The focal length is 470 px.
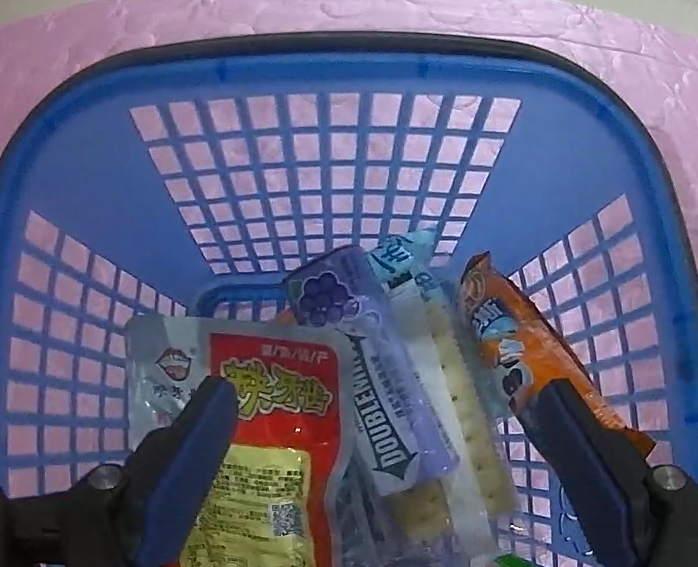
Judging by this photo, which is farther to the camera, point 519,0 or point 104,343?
point 519,0

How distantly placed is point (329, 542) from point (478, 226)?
123mm

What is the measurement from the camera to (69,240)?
119mm

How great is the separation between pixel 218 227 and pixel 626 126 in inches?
5.49

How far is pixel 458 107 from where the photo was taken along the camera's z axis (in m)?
0.117

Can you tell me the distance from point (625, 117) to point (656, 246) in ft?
0.116

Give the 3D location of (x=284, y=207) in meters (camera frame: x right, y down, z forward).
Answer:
(-0.022, -0.026, 0.160)

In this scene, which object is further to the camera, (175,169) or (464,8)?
(464,8)

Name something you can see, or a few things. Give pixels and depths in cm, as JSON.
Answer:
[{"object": "red pack", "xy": [255, 477], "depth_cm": 14.2}]

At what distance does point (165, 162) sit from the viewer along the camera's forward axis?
5.19 inches

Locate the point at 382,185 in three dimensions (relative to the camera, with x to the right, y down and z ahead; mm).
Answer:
(11, -32, 150)

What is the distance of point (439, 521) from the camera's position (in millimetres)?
141

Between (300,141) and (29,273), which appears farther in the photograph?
(300,141)

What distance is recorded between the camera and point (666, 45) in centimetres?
27.4

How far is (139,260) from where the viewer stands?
0.156 meters

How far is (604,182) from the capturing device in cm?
11.0

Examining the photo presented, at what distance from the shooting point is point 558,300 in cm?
14.1
